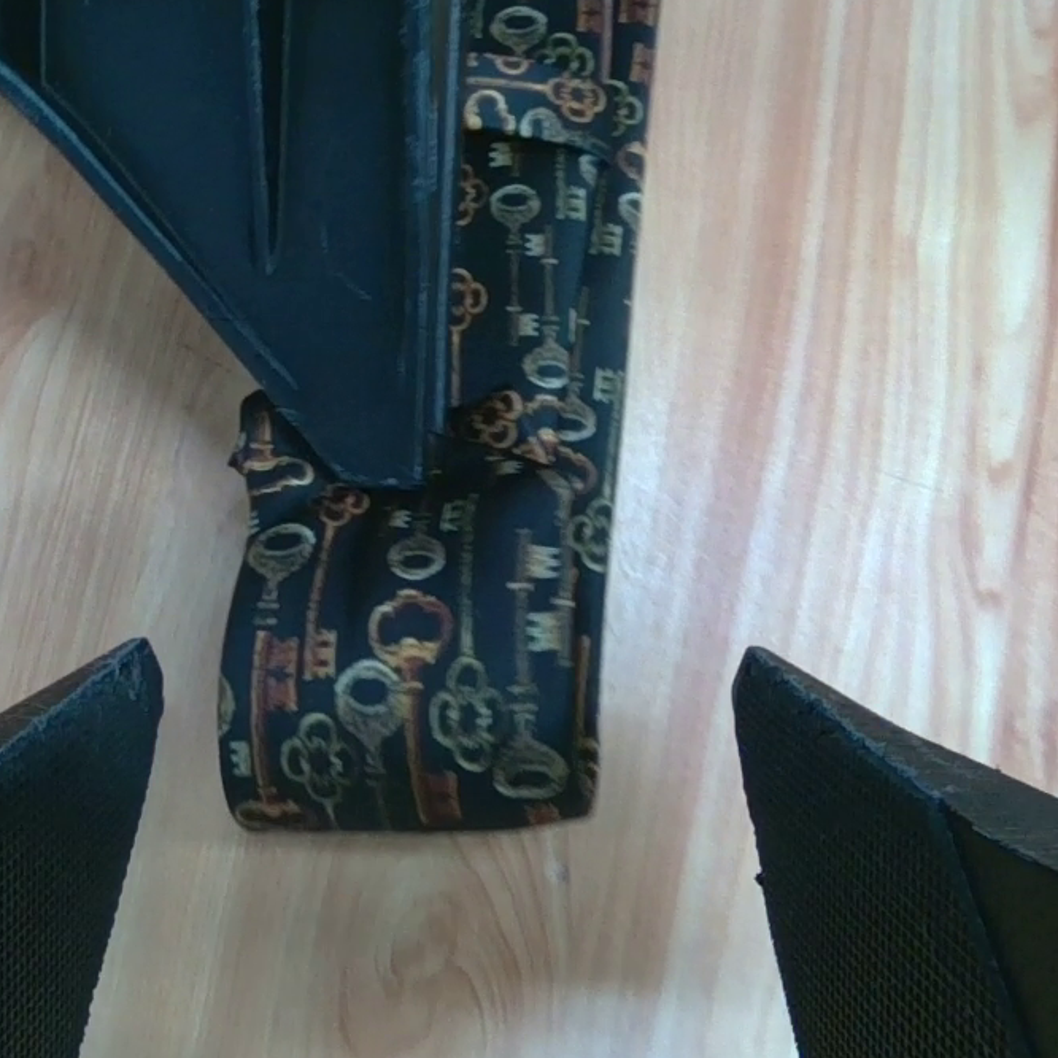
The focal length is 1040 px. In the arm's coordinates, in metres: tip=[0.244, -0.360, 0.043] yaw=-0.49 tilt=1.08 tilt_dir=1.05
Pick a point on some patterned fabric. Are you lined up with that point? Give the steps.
Patterned fabric: pixel (417, 607)
Going straight down, the gripper lands at: (444, 680)
Error right in the picture ≈ -0.004 m
Error up in the picture ≈ 0.009 m
Picture right, in the arm's axes = (cos(yaw), sin(yaw)) = (cos(-0.49), sin(-0.49)) = (0.882, -0.471)
Picture up, in the arm's axes = (-sin(yaw), cos(yaw)) = (0.471, 0.882)
Move = error right * picture right + error up * picture up = -0.004 * (0.882, -0.471) + 0.009 * (0.471, 0.882) = (0.001, 0.010) m
Target = tip + move = (0.244, -0.360) + (0.001, 0.010) = (0.245, -0.350) m
Length of the move = sqrt(0.001^2 + 0.010^2) = 0.010 m
Lined up (within 0.02 m)? 0.010 < 0.02, so yes
